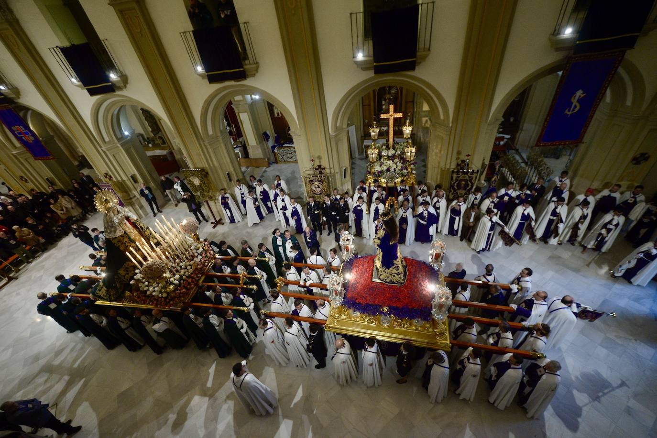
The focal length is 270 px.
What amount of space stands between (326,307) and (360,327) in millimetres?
891

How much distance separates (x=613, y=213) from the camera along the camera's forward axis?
292 inches

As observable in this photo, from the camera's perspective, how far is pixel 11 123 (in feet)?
38.5

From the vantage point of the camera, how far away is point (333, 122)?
31.1 feet

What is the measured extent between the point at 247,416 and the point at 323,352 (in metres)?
1.98

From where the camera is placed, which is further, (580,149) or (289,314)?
(580,149)

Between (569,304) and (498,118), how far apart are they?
18.9 feet

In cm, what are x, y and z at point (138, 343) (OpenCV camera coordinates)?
(-507, 332, 729)

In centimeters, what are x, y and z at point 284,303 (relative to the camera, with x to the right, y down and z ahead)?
(-107, 206, 663)

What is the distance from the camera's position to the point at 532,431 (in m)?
4.84

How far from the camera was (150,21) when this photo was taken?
8602mm

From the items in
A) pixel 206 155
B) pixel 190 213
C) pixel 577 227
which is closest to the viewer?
pixel 577 227

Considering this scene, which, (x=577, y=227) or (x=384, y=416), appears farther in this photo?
(x=577, y=227)

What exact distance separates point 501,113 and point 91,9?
44.1 ft

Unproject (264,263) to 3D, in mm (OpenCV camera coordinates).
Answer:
(-1797, 1236, 7625)

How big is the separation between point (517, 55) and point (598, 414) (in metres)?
8.36

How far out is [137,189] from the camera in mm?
12945

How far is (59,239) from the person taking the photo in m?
12.5

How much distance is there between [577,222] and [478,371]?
6274 millimetres

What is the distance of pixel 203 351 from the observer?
6.95m

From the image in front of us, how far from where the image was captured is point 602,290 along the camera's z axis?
700 cm

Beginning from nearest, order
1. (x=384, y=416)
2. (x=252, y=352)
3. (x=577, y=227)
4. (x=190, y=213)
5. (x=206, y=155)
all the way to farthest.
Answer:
(x=384, y=416), (x=252, y=352), (x=577, y=227), (x=206, y=155), (x=190, y=213)

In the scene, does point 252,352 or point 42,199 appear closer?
point 252,352
